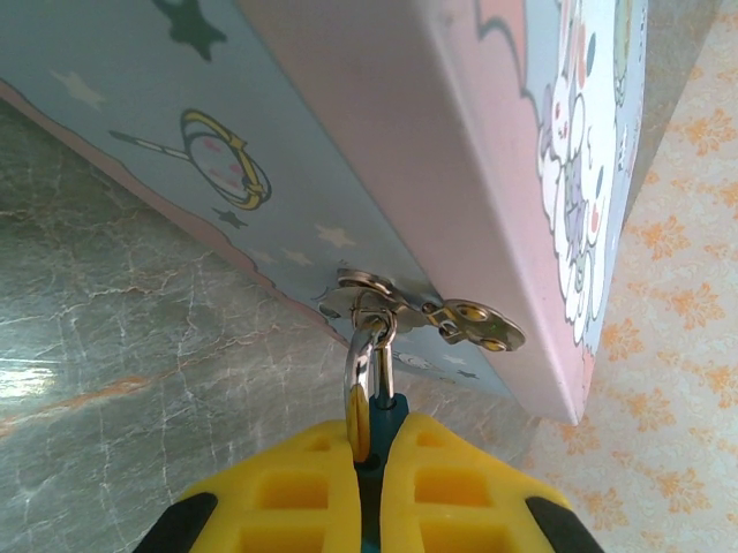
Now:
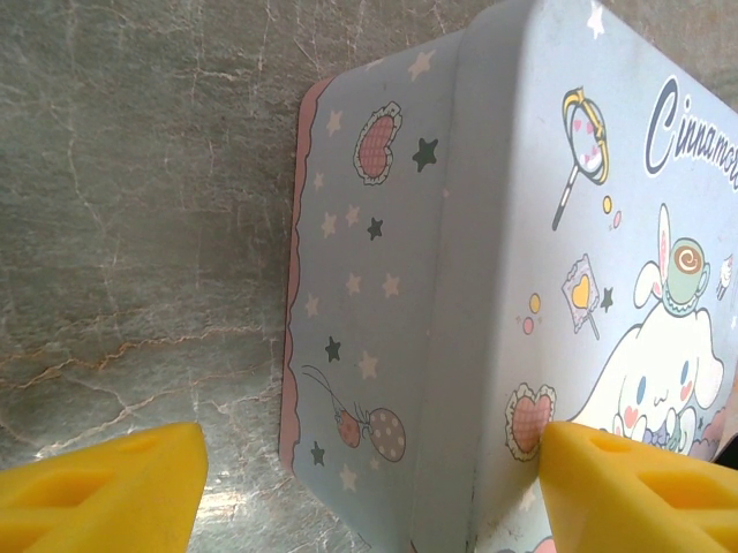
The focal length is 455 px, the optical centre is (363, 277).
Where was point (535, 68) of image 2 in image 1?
out of view
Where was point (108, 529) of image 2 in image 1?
on the gripper
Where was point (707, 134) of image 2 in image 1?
out of view
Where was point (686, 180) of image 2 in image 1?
out of view
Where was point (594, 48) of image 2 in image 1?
out of view
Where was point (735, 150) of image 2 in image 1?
out of view
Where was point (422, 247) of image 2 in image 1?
out of view
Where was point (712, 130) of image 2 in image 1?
out of view
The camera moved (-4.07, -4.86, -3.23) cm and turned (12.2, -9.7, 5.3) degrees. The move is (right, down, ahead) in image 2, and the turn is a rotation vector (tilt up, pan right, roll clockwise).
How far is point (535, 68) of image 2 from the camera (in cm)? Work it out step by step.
Same point in image 1: out of view, so can't triangulate
Estimated depth ≈ 7.3 cm
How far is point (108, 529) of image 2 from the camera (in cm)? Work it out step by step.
Same point in image 1: it moves with the camera, so can't triangulate
Estimated depth ≈ 6.1 cm
